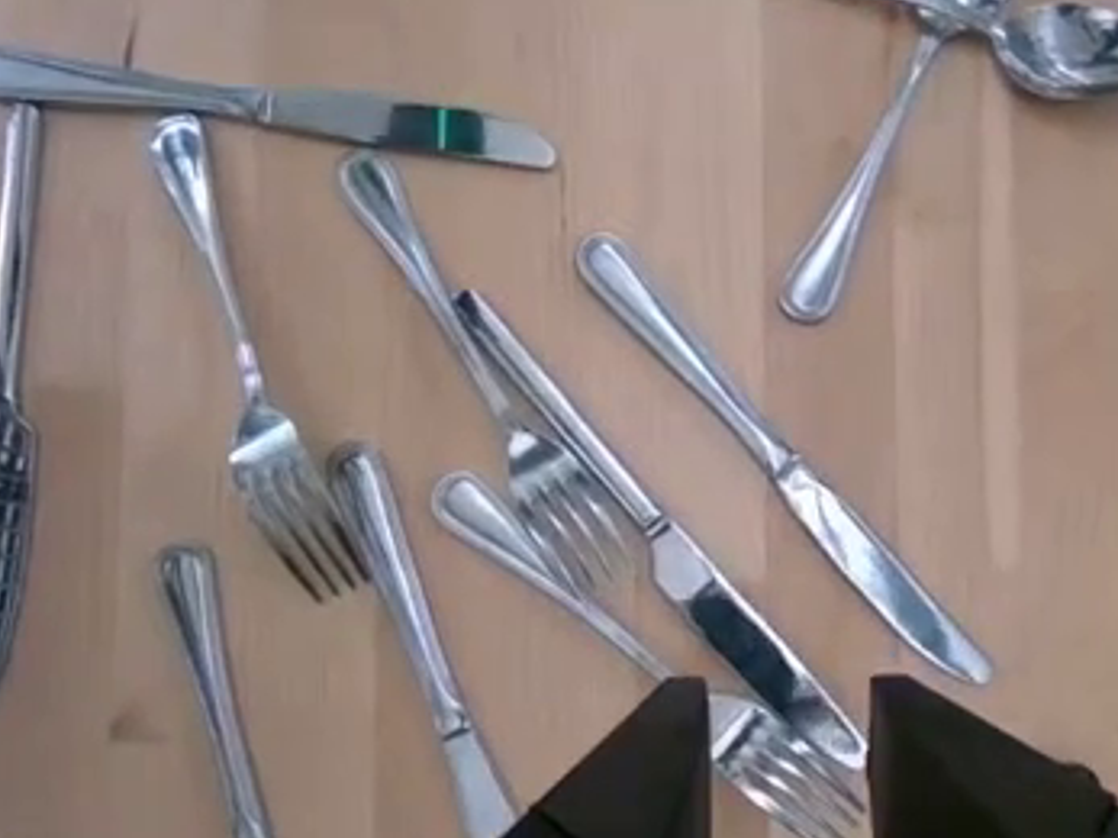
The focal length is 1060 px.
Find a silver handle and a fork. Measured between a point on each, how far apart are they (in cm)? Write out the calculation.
Silver handle: at (613, 275), depth ≈ 38.7 cm
Fork: at (565, 514), depth ≈ 38.2 cm
Difference in the image plane ≈ 9.0 cm
Depth difference = 38.7 - 38.2 = 0.5 cm
Distance = √(difference in the image plane² + depth difference²) = √(9.0² + 0.5²) = 9.0 cm
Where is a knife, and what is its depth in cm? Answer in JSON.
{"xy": [14, 75], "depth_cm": 38.9}
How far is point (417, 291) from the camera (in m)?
0.387
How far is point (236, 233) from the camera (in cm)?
38.9
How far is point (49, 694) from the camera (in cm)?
37.5
